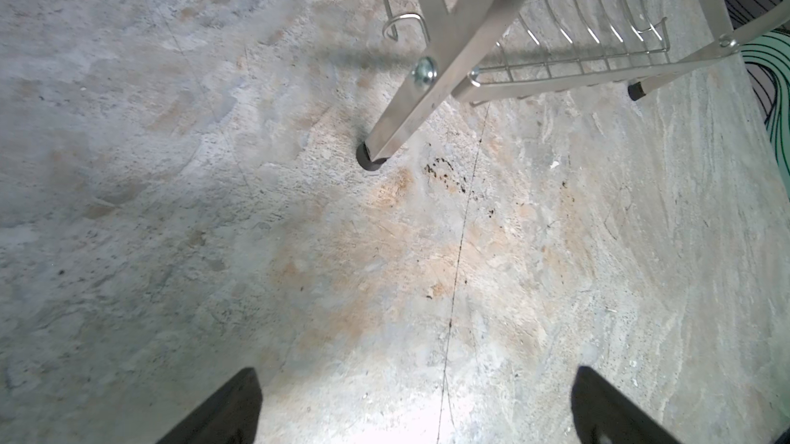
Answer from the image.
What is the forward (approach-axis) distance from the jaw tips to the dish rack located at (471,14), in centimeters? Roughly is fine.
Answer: 4 centimeters
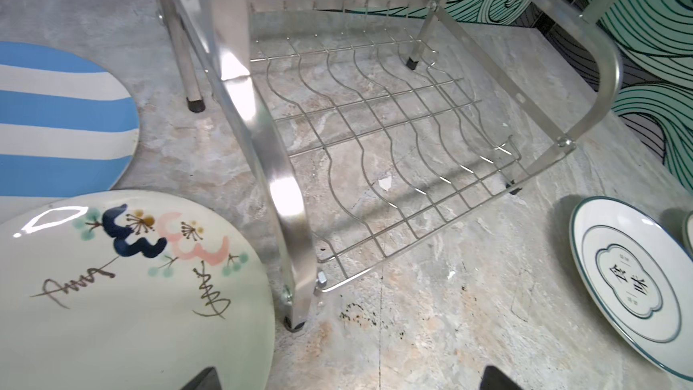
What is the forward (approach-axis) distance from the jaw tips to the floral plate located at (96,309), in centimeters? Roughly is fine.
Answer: 7 centimeters
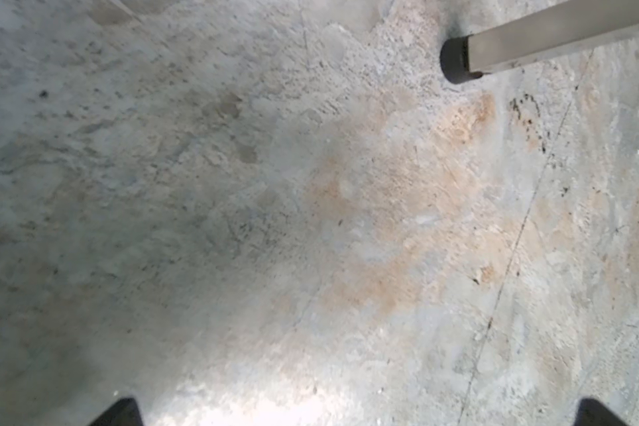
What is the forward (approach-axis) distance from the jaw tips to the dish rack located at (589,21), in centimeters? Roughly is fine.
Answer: 6 centimeters
